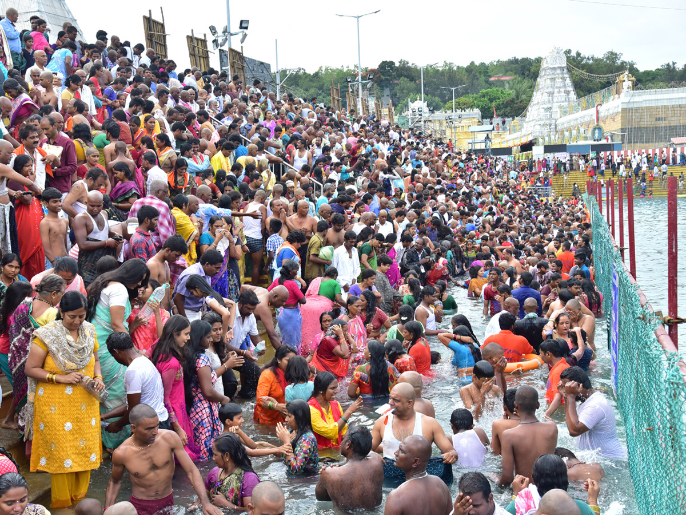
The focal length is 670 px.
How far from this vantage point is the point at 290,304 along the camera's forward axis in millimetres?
8602

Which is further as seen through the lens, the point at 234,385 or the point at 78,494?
the point at 234,385

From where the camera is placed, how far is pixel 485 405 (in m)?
7.45

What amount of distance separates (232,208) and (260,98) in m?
13.5

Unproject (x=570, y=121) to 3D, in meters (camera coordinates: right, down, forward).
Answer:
(26.41, -15.85, 77.75)

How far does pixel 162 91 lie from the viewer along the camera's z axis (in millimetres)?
13102

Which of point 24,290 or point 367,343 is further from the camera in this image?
point 367,343

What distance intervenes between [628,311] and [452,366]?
325cm

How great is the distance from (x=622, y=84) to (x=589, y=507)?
65.7 metres

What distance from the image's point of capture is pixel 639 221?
4072 cm

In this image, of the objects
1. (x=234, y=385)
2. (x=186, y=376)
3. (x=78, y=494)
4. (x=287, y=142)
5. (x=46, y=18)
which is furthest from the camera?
(x=46, y=18)

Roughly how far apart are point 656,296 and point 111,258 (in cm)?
1877

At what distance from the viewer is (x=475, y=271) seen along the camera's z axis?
14375mm

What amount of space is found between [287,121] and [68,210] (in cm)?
1477

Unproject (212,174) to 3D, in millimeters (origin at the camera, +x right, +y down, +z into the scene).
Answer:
(-2139, -1368, 11000)

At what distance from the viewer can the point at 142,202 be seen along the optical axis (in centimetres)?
772

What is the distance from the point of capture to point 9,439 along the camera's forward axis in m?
5.54

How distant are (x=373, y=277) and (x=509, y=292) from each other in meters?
2.66

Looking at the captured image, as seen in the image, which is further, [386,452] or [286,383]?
[286,383]

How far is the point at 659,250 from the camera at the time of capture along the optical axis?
102ft

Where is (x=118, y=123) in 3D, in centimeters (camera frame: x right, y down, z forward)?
(-329, -195, 978)

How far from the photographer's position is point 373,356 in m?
7.82

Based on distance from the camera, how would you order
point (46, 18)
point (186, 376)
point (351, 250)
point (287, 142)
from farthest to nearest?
1. point (46, 18)
2. point (287, 142)
3. point (351, 250)
4. point (186, 376)
